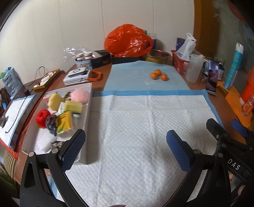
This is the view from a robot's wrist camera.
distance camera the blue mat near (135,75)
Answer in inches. I'd say 18.9in.
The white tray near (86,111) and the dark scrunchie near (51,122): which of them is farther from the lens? I think the white tray.
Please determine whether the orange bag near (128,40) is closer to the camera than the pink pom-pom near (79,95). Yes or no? no
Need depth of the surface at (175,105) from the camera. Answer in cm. Close to 32.1cm.
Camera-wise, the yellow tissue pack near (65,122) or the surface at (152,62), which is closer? The yellow tissue pack near (65,122) is nearer the lens.
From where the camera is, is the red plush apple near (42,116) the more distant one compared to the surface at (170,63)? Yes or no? no
